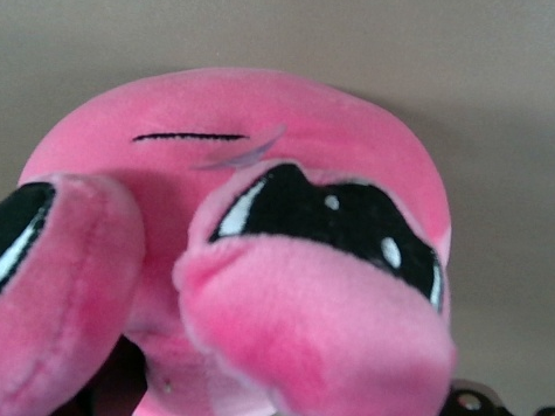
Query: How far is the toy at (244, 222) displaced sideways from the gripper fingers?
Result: Roughly 0.5 centimeters left.
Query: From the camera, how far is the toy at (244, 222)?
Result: About 10.5 centimeters from the camera.
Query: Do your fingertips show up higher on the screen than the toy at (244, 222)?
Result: No.
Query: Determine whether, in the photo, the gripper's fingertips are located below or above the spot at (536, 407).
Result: The gripper's fingertips appear above the spot at (536, 407) in the photo.
